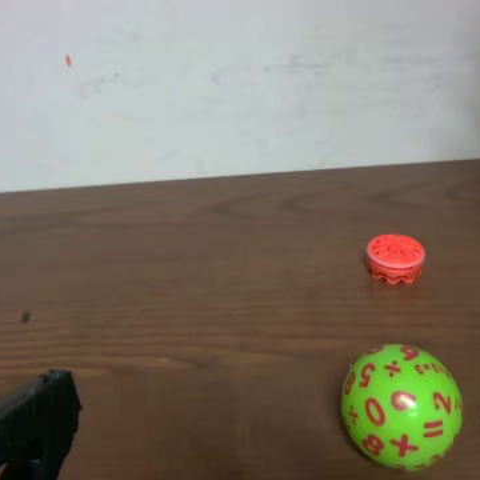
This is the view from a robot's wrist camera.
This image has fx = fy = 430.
### Which side of the frame should the orange disc near (395, 251) be slid toward to align with the gripper?
left

### The green ball near (400, 388) right or left of gripper?
right

### To be at the orange disc near (395, 251), must the green ball near (400, 388) go farther from the camera or closer to it?
farther

### If the robot picked up the green ball near (400, 388), which way would it have to carry it in the image to reach the orange disc near (395, 251), down or up?
up

